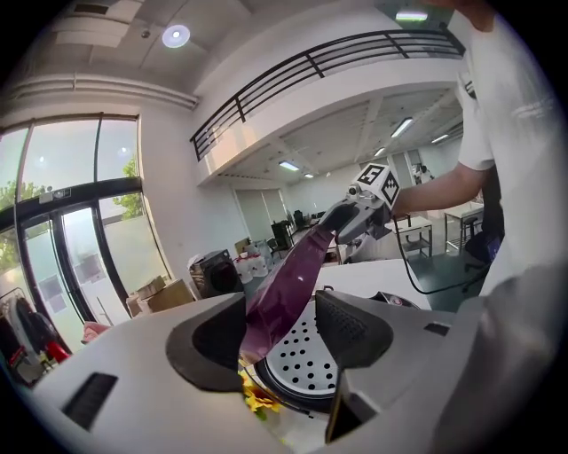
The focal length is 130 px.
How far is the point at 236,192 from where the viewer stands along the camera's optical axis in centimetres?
404.8

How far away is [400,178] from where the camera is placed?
4499mm

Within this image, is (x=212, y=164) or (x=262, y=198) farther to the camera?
(x=262, y=198)

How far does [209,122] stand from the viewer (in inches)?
95.48

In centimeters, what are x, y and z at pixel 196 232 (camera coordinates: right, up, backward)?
(-182.0, -11.3, -265.3)

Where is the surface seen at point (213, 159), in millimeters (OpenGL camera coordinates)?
(-1336, 1379, -2362)

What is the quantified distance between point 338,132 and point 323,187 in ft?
9.39

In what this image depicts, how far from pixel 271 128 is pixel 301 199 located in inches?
166.71

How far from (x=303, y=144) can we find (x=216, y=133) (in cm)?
207.2

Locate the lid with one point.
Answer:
(287, 285)

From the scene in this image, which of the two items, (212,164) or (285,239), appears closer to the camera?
(212,164)

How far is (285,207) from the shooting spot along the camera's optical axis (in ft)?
19.36

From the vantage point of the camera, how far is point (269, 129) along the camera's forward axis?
1.81 meters

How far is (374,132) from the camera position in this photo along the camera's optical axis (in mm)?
2898

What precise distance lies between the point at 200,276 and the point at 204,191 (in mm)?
2126

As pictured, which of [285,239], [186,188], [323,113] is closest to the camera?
[323,113]

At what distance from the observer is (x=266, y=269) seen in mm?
3037

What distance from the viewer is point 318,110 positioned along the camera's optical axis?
1.50 m
